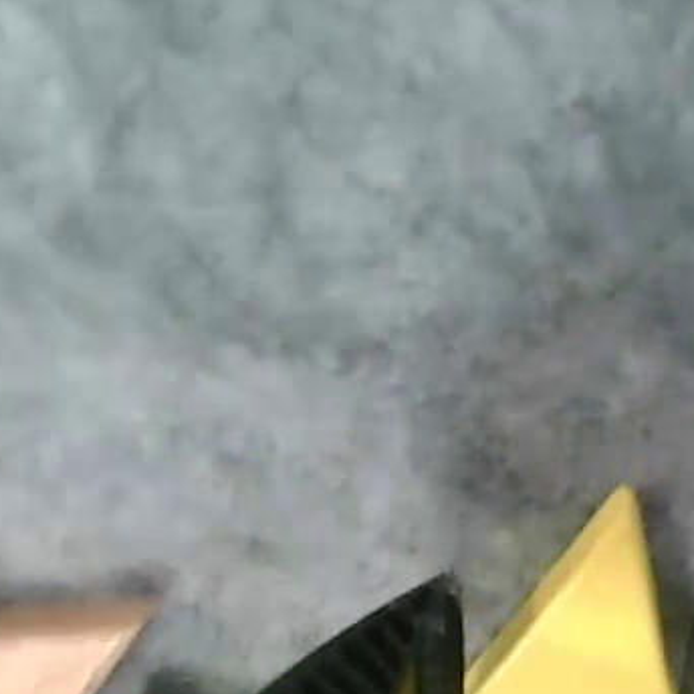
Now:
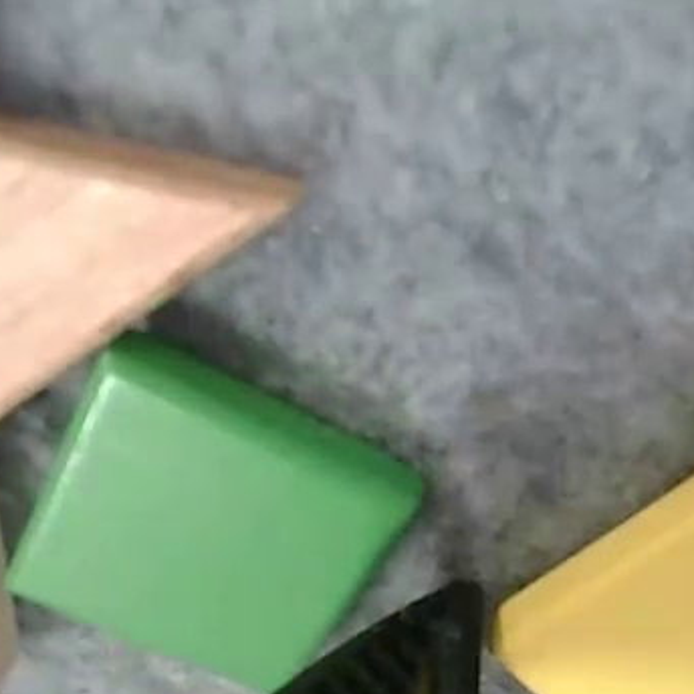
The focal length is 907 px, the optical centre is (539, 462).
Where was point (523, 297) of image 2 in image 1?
[297, 572]
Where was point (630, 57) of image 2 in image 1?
[294, 414]
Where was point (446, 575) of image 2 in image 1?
out of view
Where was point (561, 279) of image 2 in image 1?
[317, 555]
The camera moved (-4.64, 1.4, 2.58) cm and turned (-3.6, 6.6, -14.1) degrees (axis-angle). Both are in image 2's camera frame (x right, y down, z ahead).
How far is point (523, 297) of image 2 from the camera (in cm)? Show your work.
Match in image 1: (297, 572)
Lens distortion: small
With the camera's turn undone = (297, 572) rotated by (3.6, -6.6, 14.1) degrees = (170, 441)
Shift in x = 170 - 523 = -353 px
Pixels from centre = 170 - 539 = -369 px
Depth = (focal length · move right - pixels from centre · move ahead) / shift = (907 · (-4.64) - (-369) · 2.58) / (-353) = (-4208.48 - (-952.02)) / (-353) = -3256.46 / (-353) = 9.2 cm
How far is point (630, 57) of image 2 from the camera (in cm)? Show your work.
Match in image 1: (294, 414)
Lens distortion: small
With the camera's turn undone = (294, 414) rotated by (3.6, -6.6, 14.1) degrees = (204, 280)
Shift in x = 204 - 630 = -426 px
Pixels from centre = 204 - 539 = -335 px
Depth = (focal length · move right - pixels from centre · move ahead) / shift = (907 · (-4.64) - (-335) · 2.58) / (-426) = (-4208.48 - (-864.3)) / (-426) = -3344.18 / (-426) = 7.9 cm
